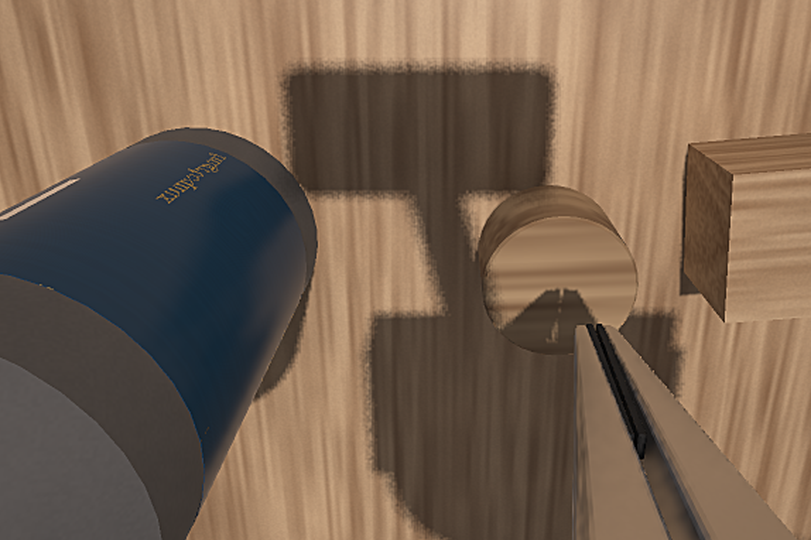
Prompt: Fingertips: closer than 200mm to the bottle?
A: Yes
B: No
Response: A

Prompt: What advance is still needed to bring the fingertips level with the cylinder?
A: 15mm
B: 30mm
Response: B

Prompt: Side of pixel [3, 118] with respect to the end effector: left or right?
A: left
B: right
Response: A

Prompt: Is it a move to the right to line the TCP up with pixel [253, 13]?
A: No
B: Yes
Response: A

